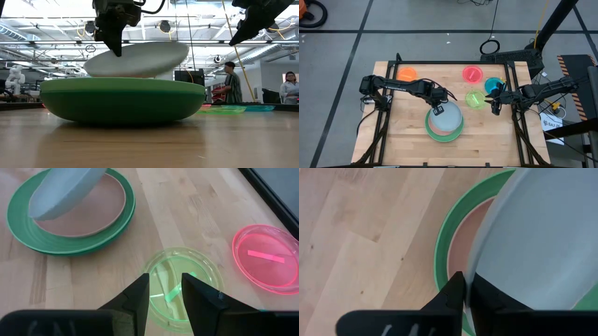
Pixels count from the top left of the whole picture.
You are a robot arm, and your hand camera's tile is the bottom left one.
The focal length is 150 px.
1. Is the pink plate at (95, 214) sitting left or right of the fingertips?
Pretty sure it's left.
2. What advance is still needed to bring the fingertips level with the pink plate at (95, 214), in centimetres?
Approx. 22.4cm.
